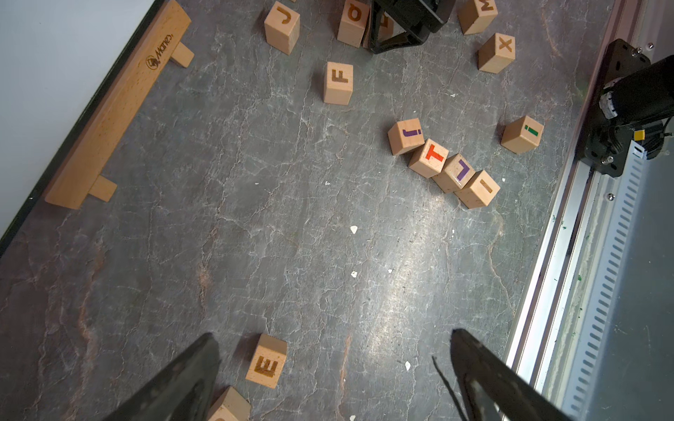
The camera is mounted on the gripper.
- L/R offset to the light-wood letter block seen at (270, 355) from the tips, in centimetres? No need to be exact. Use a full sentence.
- To line the gripper up with the light-wood letter block seen at (270, 355), it needs to move 6 cm left.
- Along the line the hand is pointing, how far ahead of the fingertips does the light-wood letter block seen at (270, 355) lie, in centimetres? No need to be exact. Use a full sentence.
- The gripper's remaining advance to be level with the light-wood letter block seen at (270, 355) is 8 cm.
